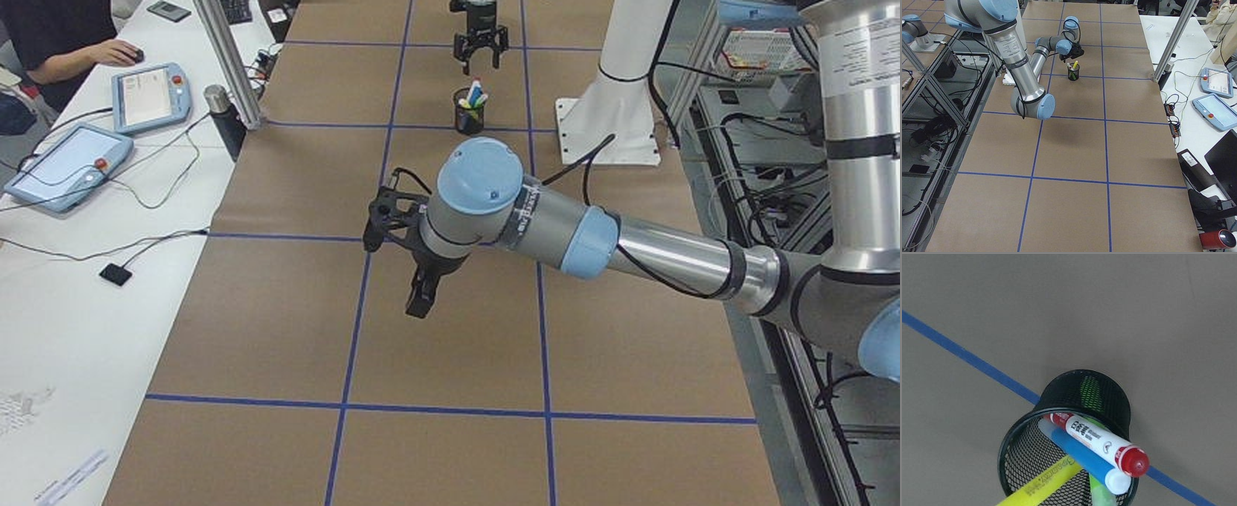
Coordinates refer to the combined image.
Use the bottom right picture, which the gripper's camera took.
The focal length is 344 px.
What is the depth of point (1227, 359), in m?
0.280
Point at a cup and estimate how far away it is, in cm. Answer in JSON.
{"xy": [1029, 437], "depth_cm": 27.6}
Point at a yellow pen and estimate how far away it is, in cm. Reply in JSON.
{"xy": [1037, 490], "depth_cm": 22.3}
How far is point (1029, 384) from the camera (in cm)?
30.7
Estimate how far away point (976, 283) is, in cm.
28.9
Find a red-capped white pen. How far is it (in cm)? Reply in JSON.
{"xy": [1095, 440], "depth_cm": 20.1}
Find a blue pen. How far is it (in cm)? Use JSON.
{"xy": [1081, 457], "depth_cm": 21.9}
